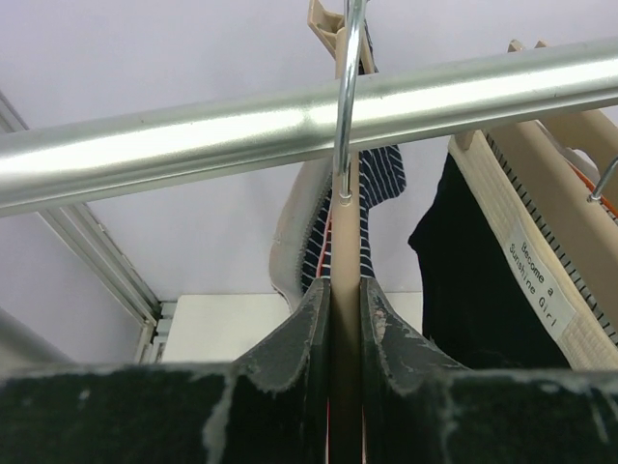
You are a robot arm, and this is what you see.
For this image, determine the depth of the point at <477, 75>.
About 139 millimetres

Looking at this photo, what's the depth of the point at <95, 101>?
About 428 millimetres

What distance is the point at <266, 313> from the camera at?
About 671 millimetres

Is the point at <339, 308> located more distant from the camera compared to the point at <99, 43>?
No

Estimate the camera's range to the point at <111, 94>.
About 422 millimetres

